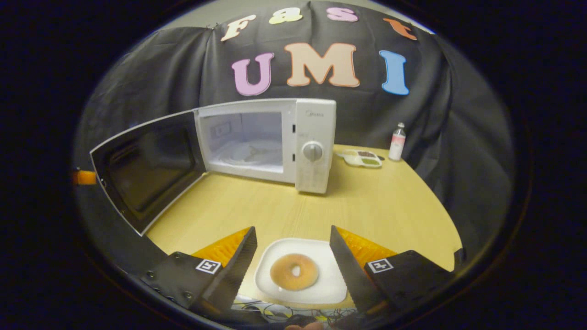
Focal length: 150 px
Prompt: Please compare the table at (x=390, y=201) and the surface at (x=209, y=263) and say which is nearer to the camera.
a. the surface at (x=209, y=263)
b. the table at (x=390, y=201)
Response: a

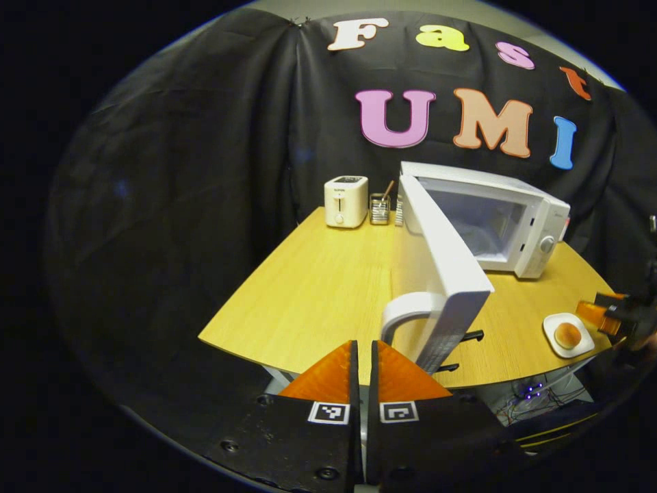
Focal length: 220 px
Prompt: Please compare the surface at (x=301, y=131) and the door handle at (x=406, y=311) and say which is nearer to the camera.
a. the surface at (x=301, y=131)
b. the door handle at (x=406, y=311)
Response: b

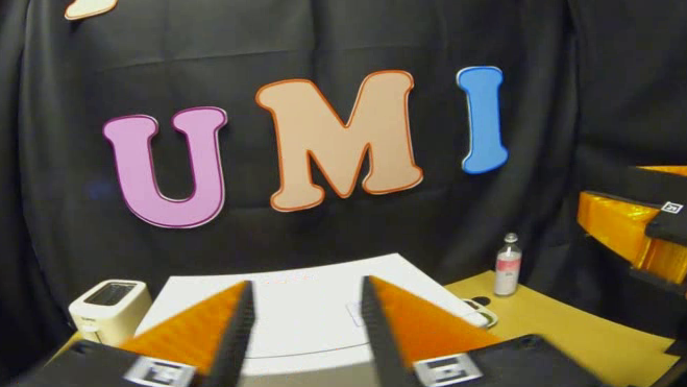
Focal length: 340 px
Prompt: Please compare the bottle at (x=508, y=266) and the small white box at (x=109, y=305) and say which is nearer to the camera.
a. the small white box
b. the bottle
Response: a

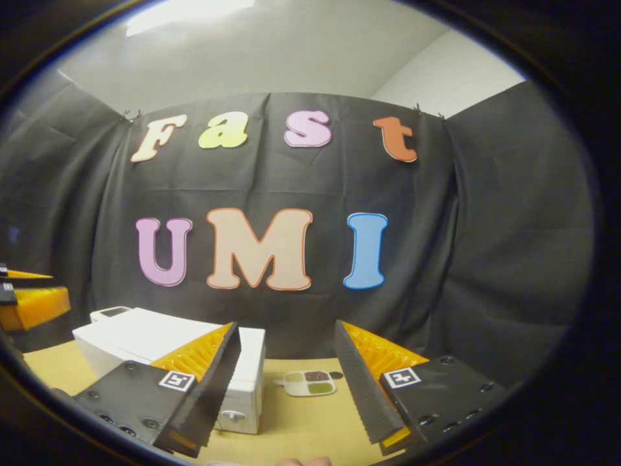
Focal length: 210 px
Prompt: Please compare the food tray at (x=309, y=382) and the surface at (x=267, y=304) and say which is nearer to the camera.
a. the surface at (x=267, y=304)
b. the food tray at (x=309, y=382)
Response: b

